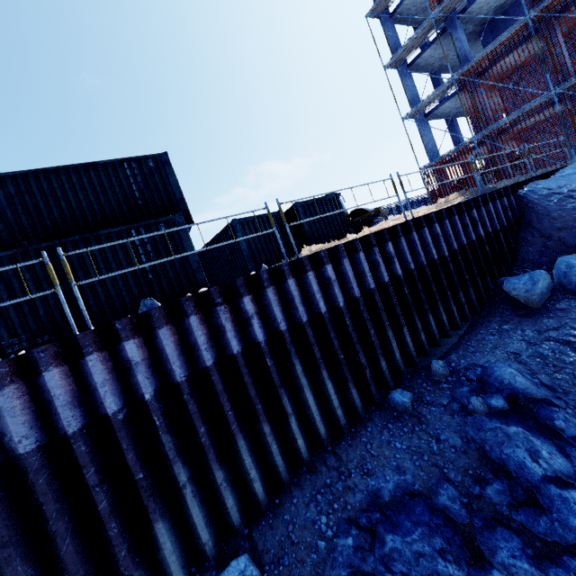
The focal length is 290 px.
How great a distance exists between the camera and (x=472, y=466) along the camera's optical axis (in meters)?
4.81

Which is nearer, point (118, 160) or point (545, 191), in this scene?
point (118, 160)

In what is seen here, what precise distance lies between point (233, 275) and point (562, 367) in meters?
10.9

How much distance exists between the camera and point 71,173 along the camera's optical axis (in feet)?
28.6

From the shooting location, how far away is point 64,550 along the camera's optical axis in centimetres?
375

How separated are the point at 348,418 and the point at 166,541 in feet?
12.2

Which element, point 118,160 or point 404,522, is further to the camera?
point 118,160

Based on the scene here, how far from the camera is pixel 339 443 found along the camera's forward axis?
18.7 feet

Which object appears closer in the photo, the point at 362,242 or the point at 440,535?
the point at 440,535

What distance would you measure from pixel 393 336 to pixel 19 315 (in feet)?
29.2

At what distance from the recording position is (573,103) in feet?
51.2

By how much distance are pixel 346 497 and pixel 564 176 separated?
14.1 metres

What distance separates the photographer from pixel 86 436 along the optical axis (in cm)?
405

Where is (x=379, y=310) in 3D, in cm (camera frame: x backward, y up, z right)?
(-671, -51, 213)

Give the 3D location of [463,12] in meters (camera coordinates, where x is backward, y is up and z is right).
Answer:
(-18.39, 17.61, 11.24)

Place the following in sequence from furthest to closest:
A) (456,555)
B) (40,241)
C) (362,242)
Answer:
1. (40,241)
2. (362,242)
3. (456,555)

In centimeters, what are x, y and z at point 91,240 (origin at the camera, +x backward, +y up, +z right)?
(-753, 124, -514)

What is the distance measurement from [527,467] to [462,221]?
6637 mm

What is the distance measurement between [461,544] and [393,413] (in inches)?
86.1

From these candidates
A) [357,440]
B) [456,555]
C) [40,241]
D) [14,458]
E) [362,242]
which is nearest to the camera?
[14,458]

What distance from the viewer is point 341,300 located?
20.5ft

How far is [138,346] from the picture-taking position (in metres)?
4.48

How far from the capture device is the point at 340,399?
6.08m
